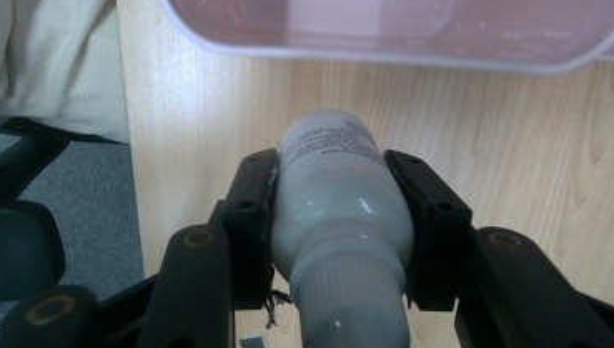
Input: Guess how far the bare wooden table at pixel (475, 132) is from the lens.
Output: Around 26.8 centimetres.
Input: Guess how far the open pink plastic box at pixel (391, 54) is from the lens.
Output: Around 24.3 centimetres.
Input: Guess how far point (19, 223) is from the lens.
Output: Around 26.9 centimetres.
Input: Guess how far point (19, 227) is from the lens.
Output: Around 27.0 centimetres.
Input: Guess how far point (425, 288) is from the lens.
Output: Around 8.1 centimetres.
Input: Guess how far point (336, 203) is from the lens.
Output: Around 7.4 centimetres.
